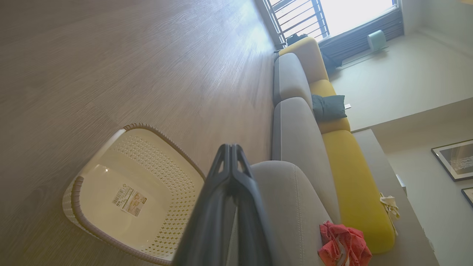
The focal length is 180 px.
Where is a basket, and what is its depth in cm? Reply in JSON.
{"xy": [132, 193], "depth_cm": 47.6}
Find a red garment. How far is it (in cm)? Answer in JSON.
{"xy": [334, 232], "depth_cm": 55.8}
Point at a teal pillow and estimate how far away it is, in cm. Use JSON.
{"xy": [327, 105], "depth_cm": 204.7}
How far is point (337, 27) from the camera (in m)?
3.058
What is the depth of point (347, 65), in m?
3.103
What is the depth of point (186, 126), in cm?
75.2
